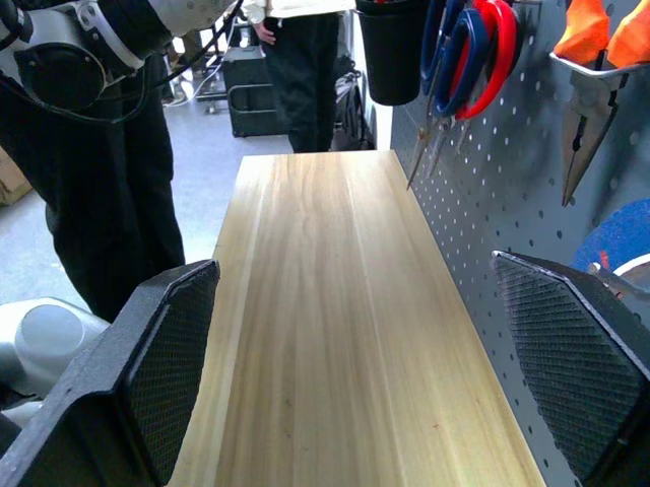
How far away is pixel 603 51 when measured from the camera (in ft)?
0.544

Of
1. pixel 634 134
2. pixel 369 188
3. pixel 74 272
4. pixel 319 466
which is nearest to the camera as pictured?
pixel 634 134

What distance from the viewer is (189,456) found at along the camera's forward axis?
1.009 ft

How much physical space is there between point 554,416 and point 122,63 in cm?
39.4

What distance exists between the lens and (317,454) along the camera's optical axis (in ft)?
0.998

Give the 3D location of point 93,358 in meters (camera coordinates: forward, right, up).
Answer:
(0.062, -0.035, -0.018)

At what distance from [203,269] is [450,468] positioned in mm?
281

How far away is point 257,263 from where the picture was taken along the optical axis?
50.3cm

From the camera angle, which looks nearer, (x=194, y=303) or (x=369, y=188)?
(x=194, y=303)

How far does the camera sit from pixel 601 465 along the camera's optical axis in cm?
6.7

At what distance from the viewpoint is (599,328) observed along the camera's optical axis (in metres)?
0.066

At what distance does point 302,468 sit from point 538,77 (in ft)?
1.025

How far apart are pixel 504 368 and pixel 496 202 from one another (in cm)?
14.4

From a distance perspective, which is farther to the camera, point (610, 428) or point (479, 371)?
point (479, 371)

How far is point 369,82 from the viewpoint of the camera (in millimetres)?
474

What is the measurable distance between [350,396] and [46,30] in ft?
1.255

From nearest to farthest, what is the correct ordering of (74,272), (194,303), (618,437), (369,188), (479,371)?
(618,437)
(194,303)
(479,371)
(369,188)
(74,272)

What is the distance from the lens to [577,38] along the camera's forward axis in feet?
0.540

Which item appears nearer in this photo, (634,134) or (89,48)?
(634,134)

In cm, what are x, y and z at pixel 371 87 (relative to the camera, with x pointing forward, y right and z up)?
(47.9, 6.2, 18.6)

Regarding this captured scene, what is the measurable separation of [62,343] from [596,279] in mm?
442

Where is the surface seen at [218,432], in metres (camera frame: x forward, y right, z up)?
(0.323, -0.081, -0.154)

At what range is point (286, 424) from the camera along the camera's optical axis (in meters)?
0.325
